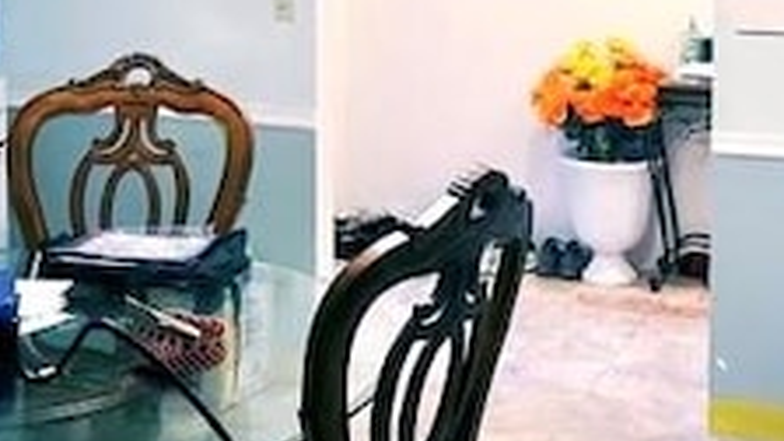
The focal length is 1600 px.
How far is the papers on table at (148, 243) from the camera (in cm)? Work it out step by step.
Endpoints: (70, 244), (210, 246)
True size ≈ 25.0 cm
Size in the image = √((210 − 70)² + (246 − 244)²) = 140 px
Depth = focal length × true size ÷ size in the image = 1600 × 25.0 ÷ 140 = 285.7 cm
